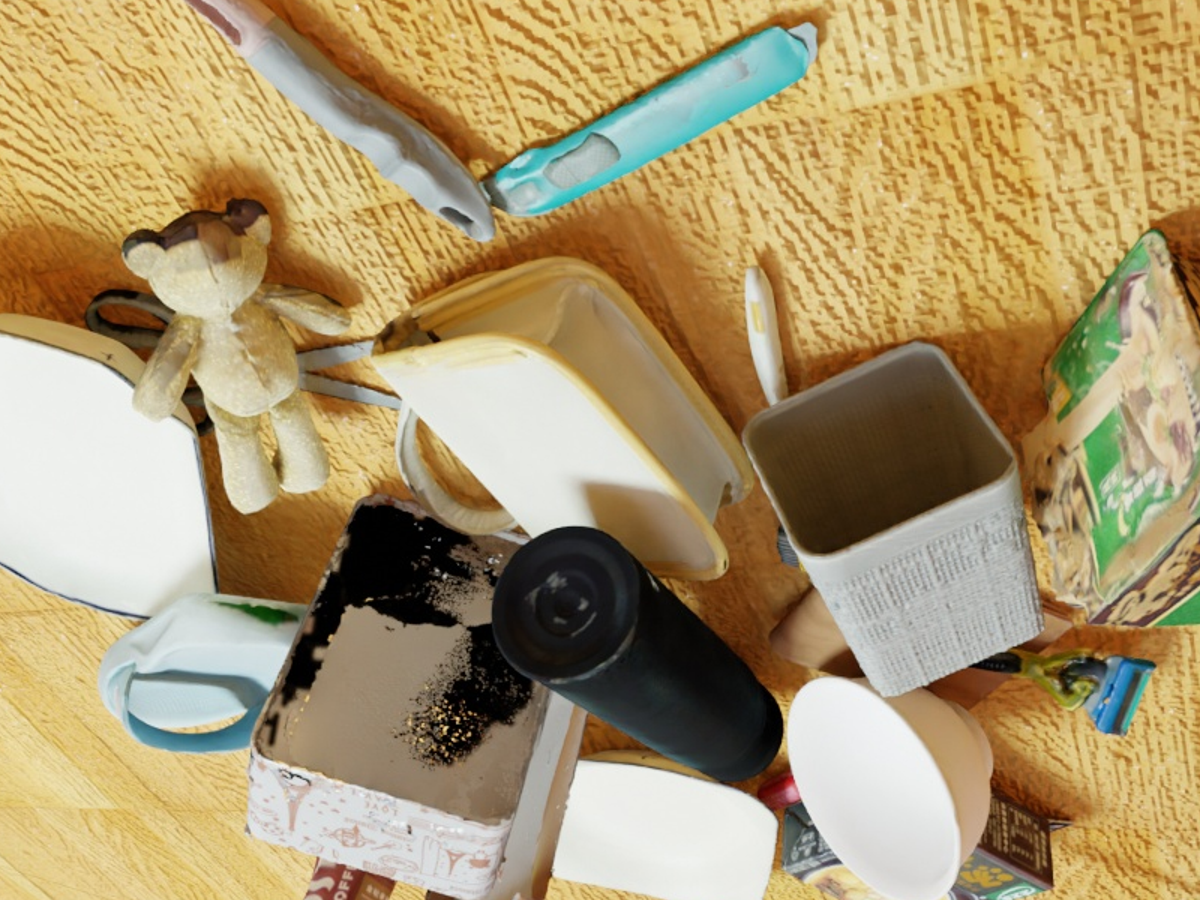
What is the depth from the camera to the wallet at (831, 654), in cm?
69.3
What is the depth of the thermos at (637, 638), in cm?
67.1
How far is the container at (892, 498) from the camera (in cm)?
58.0
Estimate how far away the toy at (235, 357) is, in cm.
63.2
